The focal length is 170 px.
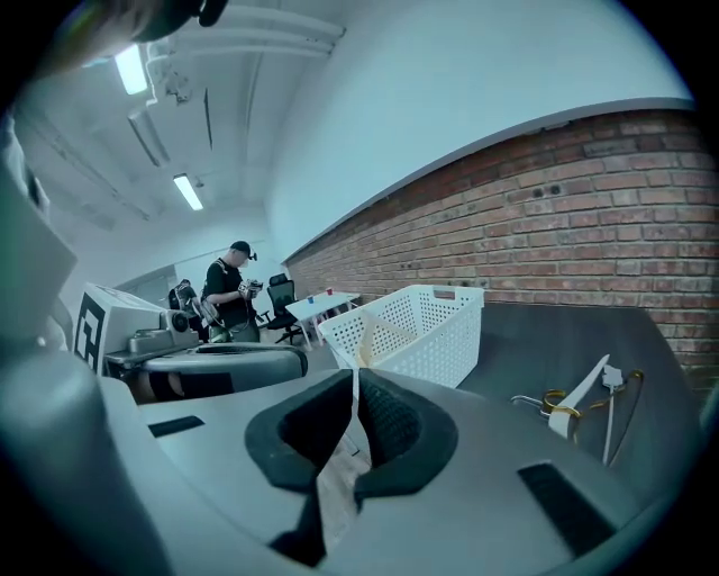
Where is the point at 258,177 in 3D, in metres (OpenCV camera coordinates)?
(-1.872, -2.075, 2.717)

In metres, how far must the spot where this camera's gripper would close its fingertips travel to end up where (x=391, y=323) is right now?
0.442

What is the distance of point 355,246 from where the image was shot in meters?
1.474

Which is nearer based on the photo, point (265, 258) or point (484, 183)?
point (484, 183)

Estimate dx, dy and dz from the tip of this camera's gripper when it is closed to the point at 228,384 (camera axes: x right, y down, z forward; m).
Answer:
(-0.066, 0.005, -0.030)

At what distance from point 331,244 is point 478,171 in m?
1.479

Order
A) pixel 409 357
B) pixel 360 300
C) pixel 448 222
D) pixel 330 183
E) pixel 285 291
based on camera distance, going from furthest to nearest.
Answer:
pixel 285 291, pixel 360 300, pixel 330 183, pixel 448 222, pixel 409 357

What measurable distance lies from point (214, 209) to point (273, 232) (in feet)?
5.182

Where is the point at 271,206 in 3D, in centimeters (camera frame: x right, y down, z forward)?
(-172.3, -159.1, 309.6)

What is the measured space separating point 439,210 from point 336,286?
1454 millimetres

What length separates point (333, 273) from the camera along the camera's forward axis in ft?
6.540

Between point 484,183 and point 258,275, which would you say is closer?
point 484,183

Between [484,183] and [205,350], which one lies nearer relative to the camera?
[205,350]

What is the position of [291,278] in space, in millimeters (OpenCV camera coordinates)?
(-1540, -139, 3936)

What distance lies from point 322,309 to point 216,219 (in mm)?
3720

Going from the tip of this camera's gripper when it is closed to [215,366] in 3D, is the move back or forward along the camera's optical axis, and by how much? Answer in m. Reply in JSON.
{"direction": "back", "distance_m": 0.033}

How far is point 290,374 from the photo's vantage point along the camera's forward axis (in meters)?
0.099

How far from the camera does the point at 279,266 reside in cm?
385.3

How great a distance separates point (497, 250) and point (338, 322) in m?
0.727

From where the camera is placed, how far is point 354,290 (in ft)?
5.588

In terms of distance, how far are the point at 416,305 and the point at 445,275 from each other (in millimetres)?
434

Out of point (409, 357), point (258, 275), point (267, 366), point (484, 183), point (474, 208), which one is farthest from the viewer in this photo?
point (258, 275)

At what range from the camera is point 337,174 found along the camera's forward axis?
1.147m

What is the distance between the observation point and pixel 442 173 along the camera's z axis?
69.3 cm

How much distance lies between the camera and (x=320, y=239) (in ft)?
6.545

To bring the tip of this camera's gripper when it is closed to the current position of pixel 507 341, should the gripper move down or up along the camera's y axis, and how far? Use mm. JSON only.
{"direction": "down", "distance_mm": 127}

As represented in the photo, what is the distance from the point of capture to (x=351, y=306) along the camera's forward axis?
155.5cm
